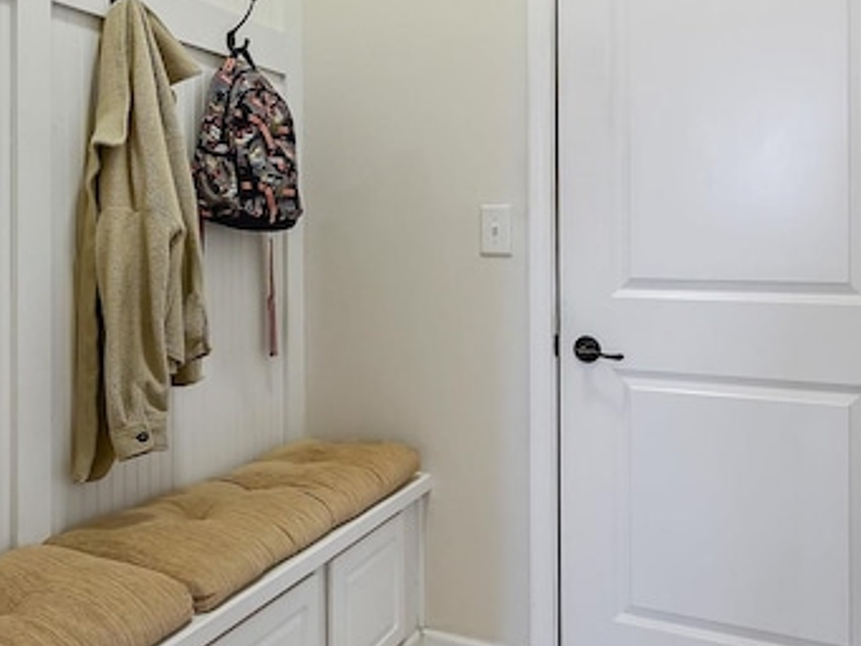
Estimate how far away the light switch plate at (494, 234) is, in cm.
217.7
